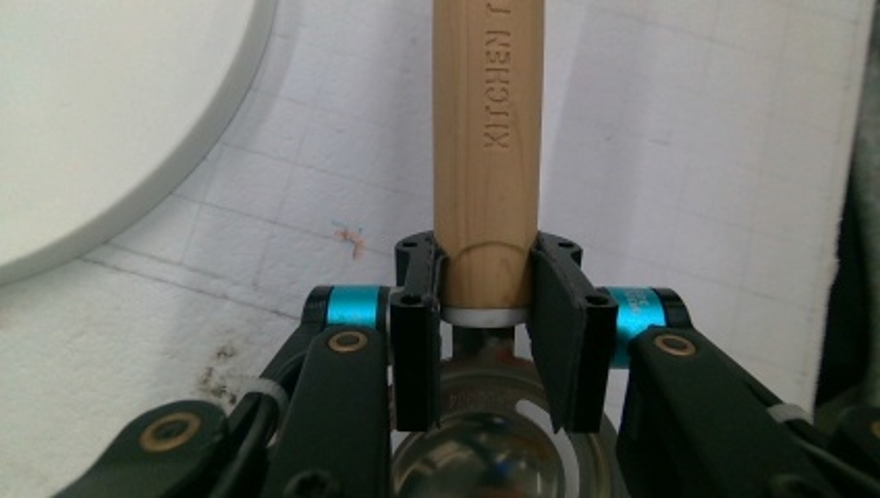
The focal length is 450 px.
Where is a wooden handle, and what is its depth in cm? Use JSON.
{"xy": [490, 30], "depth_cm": 8.7}
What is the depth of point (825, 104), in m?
0.148
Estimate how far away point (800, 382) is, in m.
0.135
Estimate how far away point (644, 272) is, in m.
0.138
